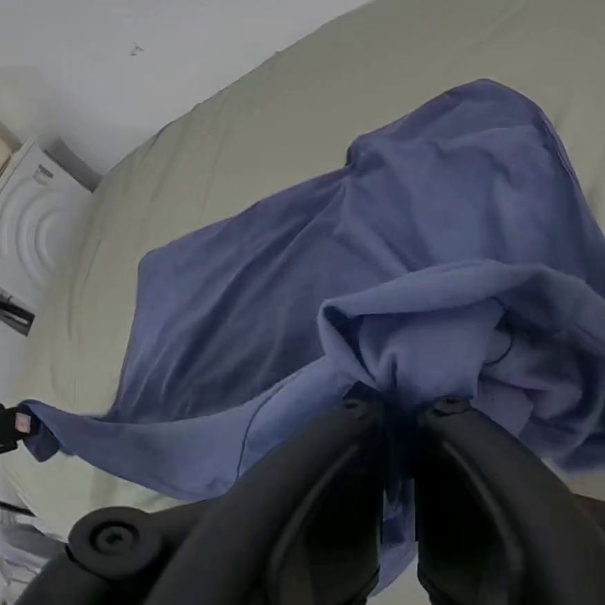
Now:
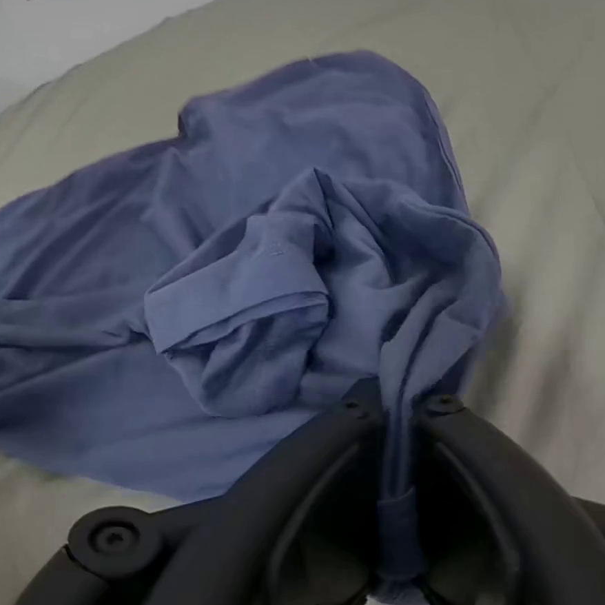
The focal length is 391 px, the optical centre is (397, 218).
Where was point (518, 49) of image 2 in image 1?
[604, 60]
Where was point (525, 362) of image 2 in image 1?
out of view
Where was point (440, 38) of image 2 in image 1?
[540, 57]
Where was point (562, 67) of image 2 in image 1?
out of view
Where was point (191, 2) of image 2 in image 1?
[294, 34]
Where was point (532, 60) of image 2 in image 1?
out of view
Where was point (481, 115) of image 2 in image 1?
[584, 125]
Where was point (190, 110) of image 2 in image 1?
[360, 146]
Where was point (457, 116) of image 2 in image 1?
[566, 127]
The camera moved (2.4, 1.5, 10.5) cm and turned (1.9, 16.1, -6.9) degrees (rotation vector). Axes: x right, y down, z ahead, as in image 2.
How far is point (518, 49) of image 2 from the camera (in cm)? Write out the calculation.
In image 1: (604, 60)
Lens distortion: too large to triangulate
Depth ~ 33.6 cm
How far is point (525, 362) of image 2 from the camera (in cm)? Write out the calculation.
In image 1: out of view, so can't triangulate
Depth ~ 17.0 cm
